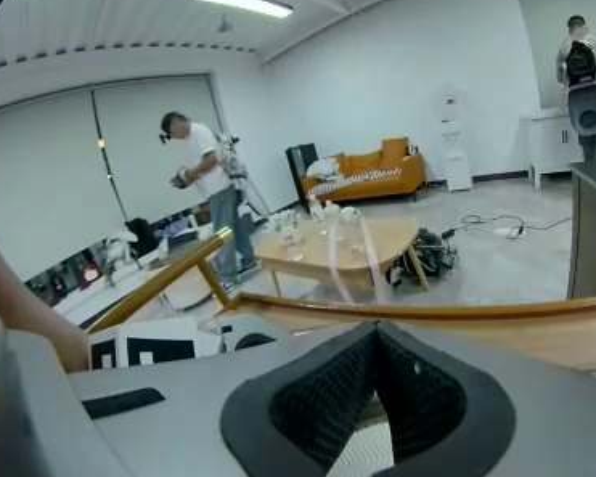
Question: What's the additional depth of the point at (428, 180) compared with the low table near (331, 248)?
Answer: 1.83 m

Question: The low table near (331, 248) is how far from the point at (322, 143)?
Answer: 3.12 m

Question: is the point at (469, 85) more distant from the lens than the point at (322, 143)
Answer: nope

